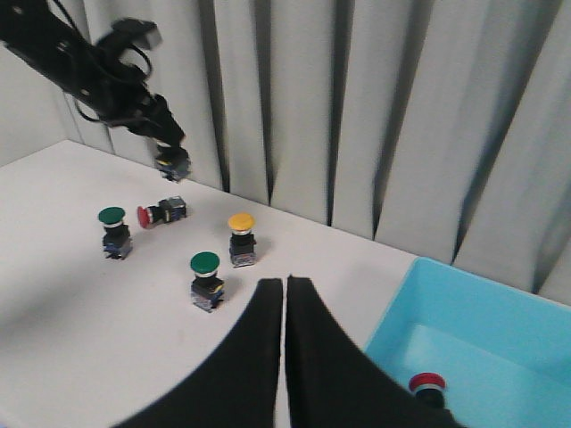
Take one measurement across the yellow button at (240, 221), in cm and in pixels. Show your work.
Physical size ≈ 3.8 cm
Edge pixels: (228, 221), (254, 221)
Size in pixels = 254 - 228 = 26 px
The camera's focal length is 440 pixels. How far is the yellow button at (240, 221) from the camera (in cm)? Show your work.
Distance from the camera = focal length * physical size / size in pixels = 440 * 3.8 / 26 = 64.3 cm
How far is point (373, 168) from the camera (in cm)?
65.6
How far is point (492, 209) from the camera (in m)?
0.593
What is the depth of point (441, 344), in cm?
55.7
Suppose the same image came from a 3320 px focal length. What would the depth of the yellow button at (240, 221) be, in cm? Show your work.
Distance from the camera = focal length * physical size / size in pixels = 3320 * 3.8 / 26 = 485.2 cm
